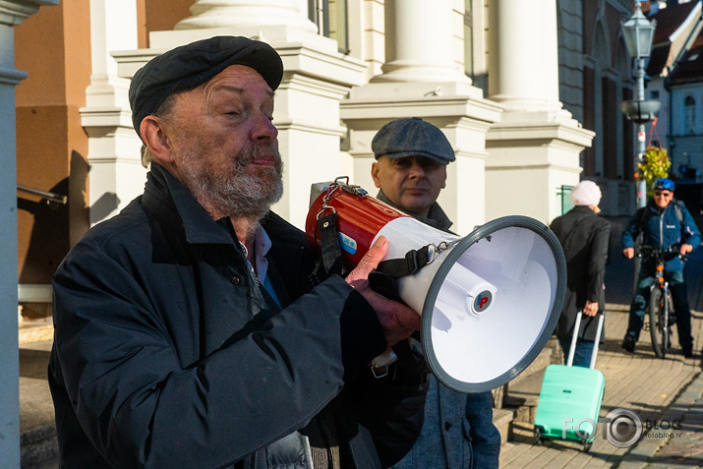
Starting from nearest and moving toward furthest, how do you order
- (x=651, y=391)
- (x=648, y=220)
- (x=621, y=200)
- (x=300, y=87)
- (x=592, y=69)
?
1. (x=300, y=87)
2. (x=651, y=391)
3. (x=648, y=220)
4. (x=592, y=69)
5. (x=621, y=200)

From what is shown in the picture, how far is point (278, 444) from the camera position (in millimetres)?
1601

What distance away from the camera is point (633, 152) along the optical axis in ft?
85.9

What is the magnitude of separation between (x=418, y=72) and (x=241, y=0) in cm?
276

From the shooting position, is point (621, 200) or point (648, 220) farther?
point (621, 200)

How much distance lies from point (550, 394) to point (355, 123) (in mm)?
2729

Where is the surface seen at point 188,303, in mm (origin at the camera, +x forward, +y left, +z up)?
(1560, 282, -119)

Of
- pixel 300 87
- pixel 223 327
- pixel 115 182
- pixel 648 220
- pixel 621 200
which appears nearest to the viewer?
pixel 223 327

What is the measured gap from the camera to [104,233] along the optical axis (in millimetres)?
1539

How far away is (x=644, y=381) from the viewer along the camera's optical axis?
821 cm

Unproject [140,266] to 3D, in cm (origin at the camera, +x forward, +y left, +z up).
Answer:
(152, 36, -5)

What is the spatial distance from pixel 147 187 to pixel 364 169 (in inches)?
223

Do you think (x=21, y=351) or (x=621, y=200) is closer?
(x=21, y=351)

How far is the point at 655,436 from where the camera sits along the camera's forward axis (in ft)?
21.1

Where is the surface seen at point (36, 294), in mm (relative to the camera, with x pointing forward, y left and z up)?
(6414, 2238, -427)

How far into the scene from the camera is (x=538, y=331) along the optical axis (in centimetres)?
164

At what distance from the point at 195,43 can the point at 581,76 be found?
18.8 meters

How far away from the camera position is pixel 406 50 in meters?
7.84

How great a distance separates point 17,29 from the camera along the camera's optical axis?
20.8 ft

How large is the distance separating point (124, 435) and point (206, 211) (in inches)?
17.8

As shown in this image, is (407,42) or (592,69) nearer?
(407,42)

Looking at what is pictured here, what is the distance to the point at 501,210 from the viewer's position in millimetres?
9875

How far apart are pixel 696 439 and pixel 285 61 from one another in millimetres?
3924
